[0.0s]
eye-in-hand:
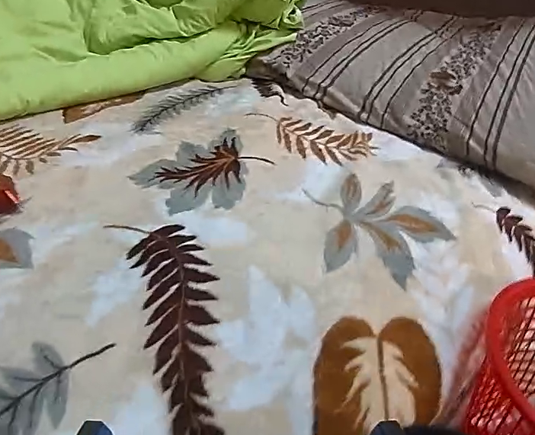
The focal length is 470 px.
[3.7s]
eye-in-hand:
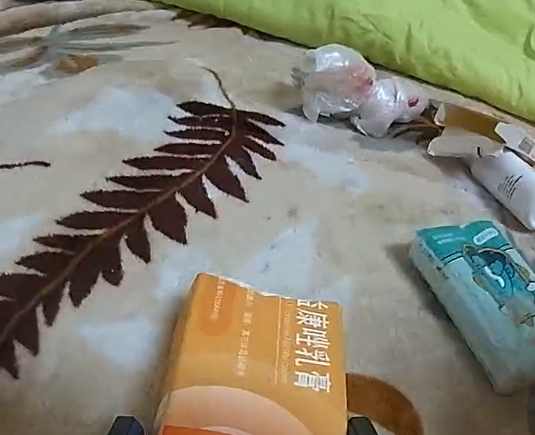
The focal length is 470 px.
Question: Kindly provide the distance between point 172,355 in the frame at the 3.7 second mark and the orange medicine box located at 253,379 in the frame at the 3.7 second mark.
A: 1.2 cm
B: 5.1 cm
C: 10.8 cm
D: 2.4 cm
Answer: D

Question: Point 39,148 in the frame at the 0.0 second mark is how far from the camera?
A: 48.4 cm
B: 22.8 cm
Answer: A

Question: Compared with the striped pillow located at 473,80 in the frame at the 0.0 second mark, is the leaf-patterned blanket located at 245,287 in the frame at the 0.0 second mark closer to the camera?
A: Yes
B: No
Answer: A

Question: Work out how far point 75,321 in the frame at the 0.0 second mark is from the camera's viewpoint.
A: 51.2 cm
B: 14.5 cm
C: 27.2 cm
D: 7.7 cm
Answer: C

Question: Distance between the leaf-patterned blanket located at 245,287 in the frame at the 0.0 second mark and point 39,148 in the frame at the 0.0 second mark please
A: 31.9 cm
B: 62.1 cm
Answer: A

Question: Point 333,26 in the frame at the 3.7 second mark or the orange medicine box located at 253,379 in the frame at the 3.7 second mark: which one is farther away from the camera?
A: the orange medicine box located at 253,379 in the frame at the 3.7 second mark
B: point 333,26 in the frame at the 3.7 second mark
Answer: B

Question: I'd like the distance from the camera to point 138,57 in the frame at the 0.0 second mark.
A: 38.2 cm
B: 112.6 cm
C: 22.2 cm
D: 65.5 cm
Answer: D

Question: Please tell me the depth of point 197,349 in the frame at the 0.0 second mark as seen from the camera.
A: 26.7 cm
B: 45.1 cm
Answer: A

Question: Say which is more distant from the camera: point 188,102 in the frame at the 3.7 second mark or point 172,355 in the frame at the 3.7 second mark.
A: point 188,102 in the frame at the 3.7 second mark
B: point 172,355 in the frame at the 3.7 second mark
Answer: A

